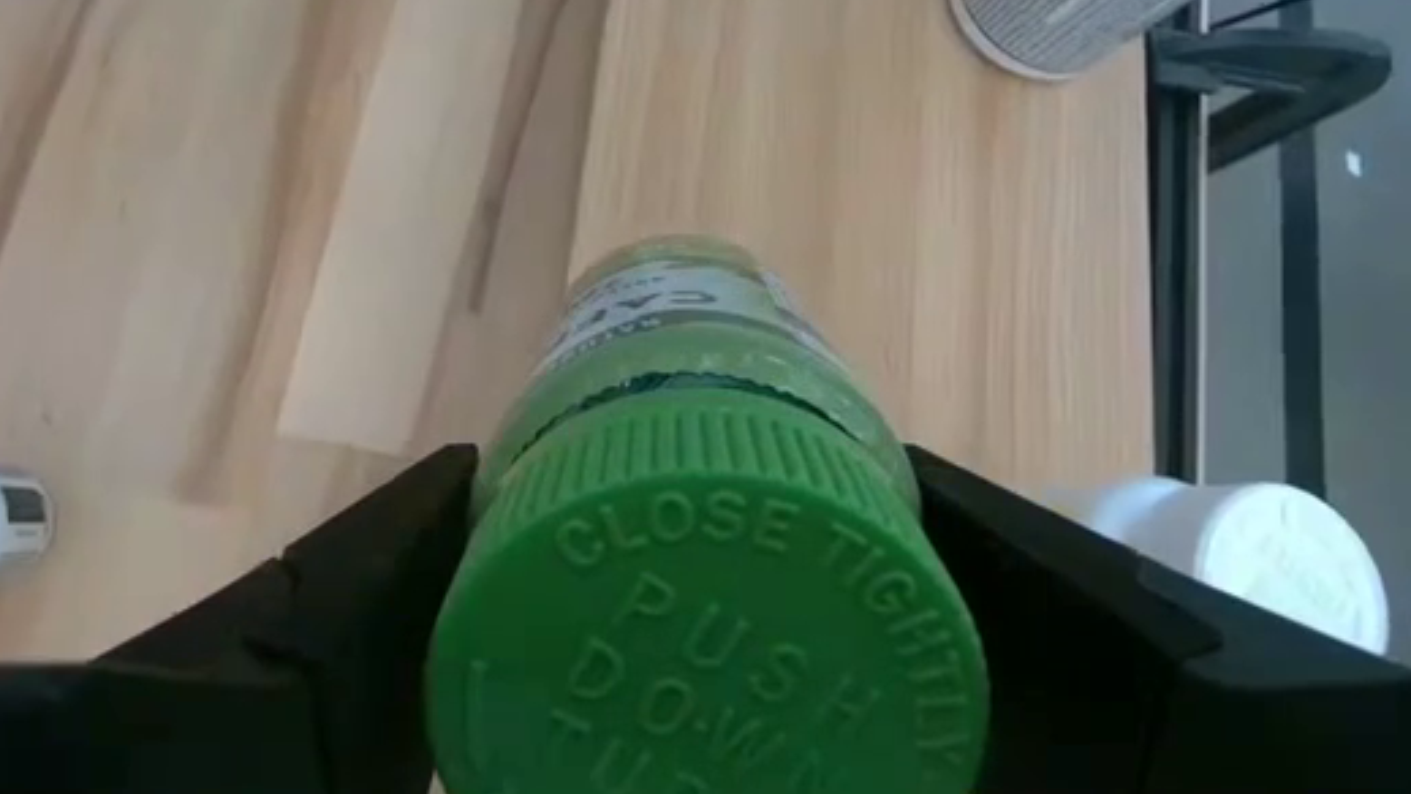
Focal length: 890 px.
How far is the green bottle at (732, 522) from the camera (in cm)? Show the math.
Physical size ≈ 3.5 cm
Edge pixels: (468, 522), (922, 522)
Size in pixels = 922 - 468 = 454 px
Distance = focal length · physical size / size in pixels = 890 · 3.5 / 454 = 6.9 cm
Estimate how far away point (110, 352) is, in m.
0.27
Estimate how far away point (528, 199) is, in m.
0.31
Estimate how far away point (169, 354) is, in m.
0.27
